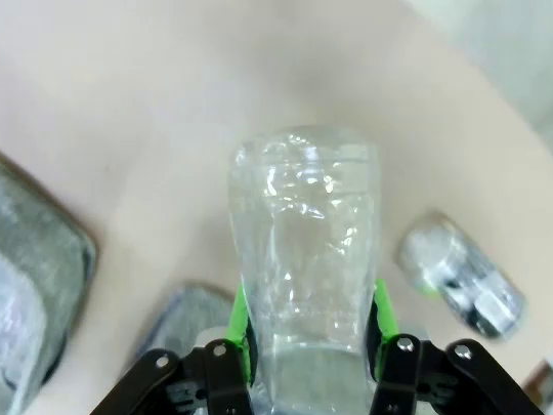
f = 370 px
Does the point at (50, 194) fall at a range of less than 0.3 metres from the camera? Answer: Yes.
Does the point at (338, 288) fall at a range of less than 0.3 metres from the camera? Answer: Yes.
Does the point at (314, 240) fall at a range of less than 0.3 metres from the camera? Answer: Yes.
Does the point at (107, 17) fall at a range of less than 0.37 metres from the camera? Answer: Yes.
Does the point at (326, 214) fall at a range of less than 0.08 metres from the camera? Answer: No.
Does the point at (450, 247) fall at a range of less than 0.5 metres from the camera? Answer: Yes.
